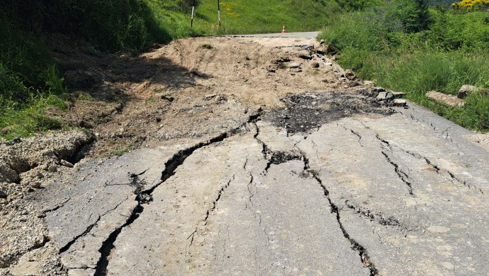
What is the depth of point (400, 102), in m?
6.45
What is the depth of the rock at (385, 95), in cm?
672.3
